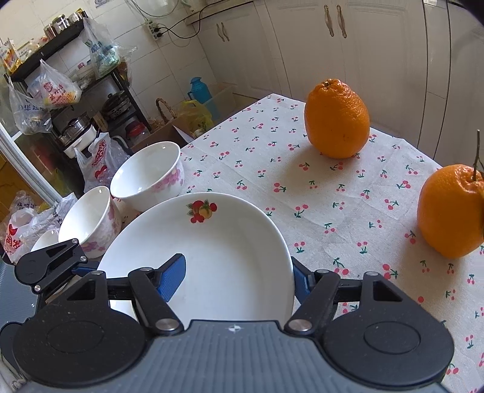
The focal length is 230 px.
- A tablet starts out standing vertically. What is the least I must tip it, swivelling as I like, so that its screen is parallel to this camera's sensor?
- 46 degrees
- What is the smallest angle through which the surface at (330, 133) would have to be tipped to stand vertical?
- 9 degrees
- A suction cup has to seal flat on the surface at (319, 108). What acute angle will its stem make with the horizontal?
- 23 degrees
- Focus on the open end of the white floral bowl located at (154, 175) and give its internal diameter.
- 102 millimetres
